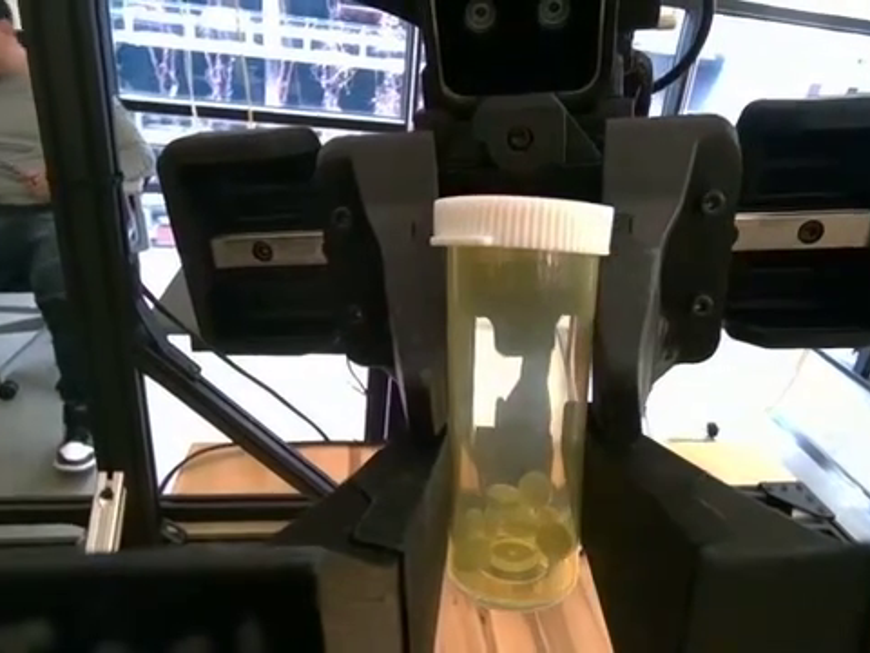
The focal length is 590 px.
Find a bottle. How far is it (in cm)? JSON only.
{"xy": [526, 243], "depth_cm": 8.5}
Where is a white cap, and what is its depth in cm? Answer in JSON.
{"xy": [481, 220], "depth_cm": 8.5}
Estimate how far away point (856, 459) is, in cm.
231.5
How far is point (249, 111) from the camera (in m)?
3.236
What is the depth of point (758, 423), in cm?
249.5
